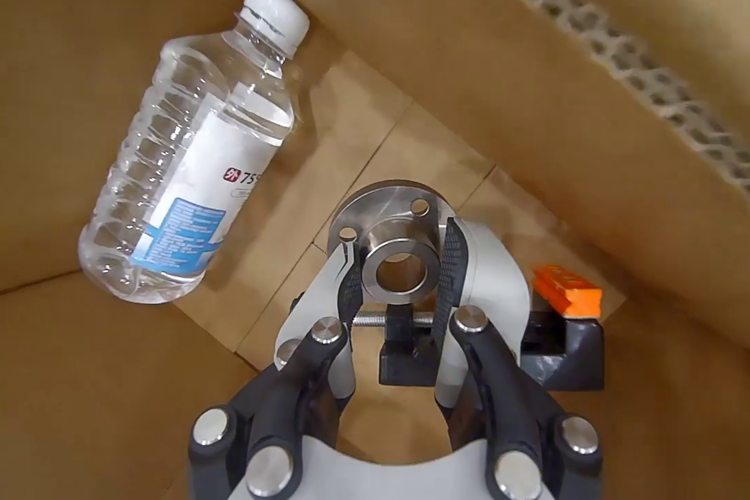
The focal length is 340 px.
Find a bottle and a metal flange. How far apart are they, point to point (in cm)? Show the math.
Bottle: pixel (191, 151), depth ≈ 15.6 cm
Metal flange: pixel (382, 209), depth ≈ 14.8 cm
Offset across the image ≈ 9.6 cm
Depth offset = 15.6 − 14.8 = 0.8 cm
Total distance = √(offset across the image² + depth offset²) = √(9.6² + 0.8²) = 9.6 cm
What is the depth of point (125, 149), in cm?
16.3
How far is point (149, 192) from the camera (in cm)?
17.0
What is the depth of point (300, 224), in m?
0.222
